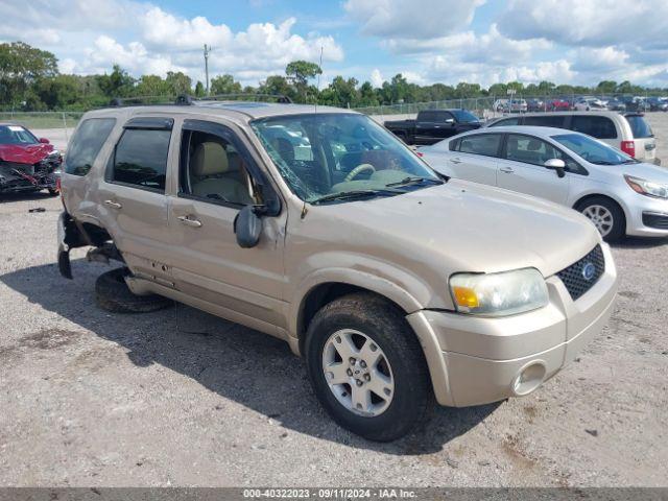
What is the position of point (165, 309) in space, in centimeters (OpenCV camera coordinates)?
(-162, 57, 557)

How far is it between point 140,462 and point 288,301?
48.4 inches

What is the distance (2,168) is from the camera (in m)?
11.8

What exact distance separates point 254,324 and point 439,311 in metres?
1.54

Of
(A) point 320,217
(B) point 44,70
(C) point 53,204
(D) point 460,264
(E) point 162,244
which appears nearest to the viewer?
(D) point 460,264

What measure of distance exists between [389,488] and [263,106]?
281 centimetres

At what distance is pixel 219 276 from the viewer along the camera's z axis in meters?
4.00

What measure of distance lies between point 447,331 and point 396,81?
220ft

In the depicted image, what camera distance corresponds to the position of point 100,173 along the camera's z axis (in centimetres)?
500

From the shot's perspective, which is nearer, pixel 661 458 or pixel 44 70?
pixel 661 458

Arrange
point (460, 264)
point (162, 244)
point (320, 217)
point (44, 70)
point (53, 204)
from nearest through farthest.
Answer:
point (460, 264)
point (320, 217)
point (162, 244)
point (53, 204)
point (44, 70)

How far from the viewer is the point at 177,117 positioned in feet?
14.4

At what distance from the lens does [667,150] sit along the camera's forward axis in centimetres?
2047

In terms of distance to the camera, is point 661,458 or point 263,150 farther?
point 263,150

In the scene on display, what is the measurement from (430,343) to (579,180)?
5.92m

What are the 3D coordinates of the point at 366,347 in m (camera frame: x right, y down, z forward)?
(0.18, 0.53, 3.20)

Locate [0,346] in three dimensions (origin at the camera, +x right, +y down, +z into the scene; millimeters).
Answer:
(-2766, 792, 4797)

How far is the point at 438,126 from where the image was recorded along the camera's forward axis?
19969 mm

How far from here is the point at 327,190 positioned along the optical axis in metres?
3.68

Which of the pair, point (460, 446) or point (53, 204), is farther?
point (53, 204)

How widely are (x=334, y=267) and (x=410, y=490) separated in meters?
1.22

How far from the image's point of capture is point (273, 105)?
14.5ft

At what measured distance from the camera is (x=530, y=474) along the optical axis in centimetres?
302
